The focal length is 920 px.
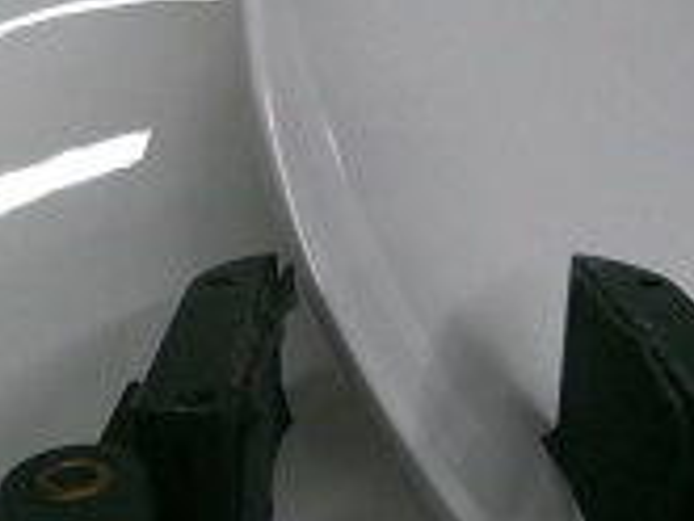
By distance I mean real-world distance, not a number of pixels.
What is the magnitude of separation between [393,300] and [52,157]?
0.150ft

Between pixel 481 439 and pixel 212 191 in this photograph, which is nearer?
pixel 481 439

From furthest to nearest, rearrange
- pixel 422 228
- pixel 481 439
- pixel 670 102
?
pixel 670 102, pixel 422 228, pixel 481 439

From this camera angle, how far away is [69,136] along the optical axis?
0.382ft

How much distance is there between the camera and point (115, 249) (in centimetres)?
10.9

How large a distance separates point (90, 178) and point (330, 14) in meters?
0.046

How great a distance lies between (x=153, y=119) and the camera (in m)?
0.124

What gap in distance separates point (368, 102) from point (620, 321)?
60mm

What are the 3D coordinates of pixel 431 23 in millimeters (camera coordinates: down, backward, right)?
(-39, -150, 14)

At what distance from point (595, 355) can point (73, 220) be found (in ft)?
0.203

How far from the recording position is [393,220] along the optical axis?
11.7 cm

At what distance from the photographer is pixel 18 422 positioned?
0.098 meters

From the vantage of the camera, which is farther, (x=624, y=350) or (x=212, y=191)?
(x=212, y=191)

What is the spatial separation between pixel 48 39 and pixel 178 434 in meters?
0.073

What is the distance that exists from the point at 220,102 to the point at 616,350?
71mm

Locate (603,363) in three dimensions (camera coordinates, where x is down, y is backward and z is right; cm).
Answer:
(1.0, -8.5, 2.4)

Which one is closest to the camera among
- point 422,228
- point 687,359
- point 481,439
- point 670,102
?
point 687,359

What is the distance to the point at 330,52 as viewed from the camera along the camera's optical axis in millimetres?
132

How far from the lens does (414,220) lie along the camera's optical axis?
120mm

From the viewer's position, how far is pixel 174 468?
0.071 meters

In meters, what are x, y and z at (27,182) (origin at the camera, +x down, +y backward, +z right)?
(-0.009, -0.109, -0.038)

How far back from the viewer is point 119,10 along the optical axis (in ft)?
0.432

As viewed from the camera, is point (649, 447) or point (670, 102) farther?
point (670, 102)
